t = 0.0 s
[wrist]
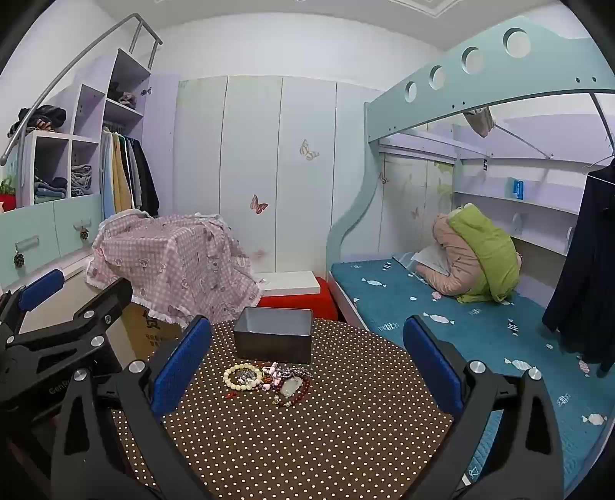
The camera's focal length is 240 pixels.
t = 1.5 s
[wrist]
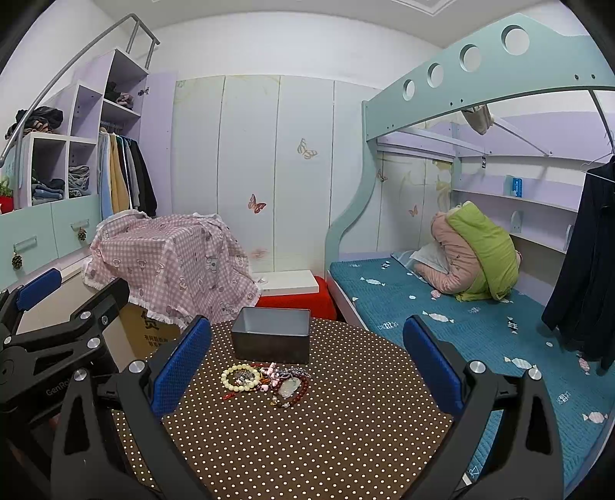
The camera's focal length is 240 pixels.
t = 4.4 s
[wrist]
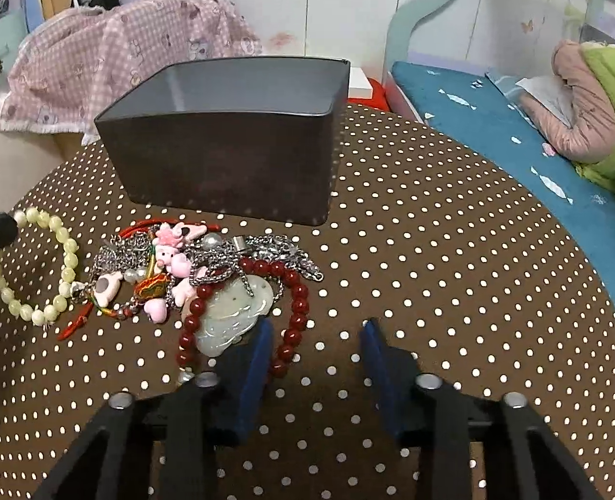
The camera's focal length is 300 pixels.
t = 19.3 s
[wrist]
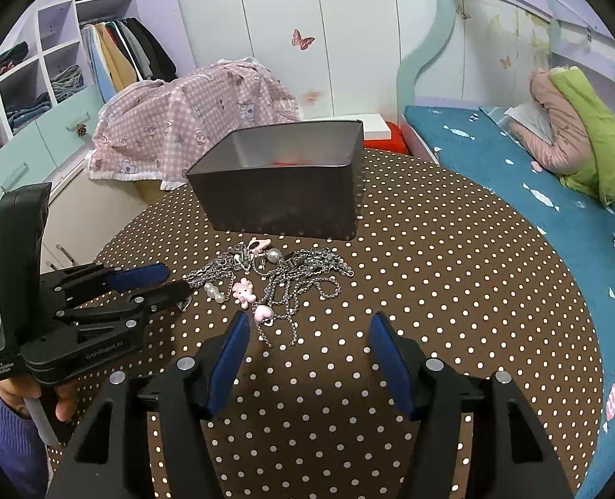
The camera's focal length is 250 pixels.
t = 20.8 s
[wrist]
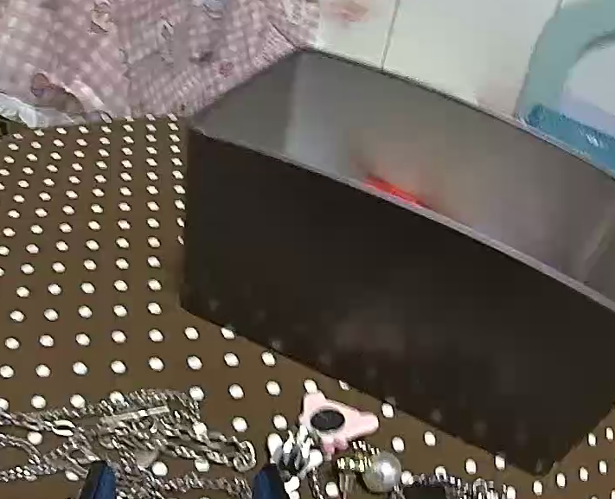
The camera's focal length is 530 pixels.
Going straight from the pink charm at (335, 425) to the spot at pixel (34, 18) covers 25.3 inches.
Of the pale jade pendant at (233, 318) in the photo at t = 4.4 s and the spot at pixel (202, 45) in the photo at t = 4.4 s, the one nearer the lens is the pale jade pendant at (233, 318) in the photo at t = 4.4 s.
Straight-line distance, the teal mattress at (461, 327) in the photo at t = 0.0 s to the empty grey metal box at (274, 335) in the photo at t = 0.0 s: 38.4 inches.
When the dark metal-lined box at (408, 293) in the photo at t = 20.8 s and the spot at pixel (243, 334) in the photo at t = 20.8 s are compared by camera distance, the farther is the spot at pixel (243, 334) in the photo at t = 20.8 s.
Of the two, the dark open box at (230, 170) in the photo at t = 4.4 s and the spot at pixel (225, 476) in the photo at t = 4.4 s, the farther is the dark open box at (230, 170) in the photo at t = 4.4 s.
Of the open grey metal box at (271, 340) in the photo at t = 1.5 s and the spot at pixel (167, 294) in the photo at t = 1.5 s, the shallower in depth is the open grey metal box at (271, 340) in the photo at t = 1.5 s.
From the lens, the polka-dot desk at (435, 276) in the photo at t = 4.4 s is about 5.7 inches away.
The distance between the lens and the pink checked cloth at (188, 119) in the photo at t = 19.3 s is 24.6 inches.
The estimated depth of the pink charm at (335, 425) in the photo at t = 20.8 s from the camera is 5.7 inches.
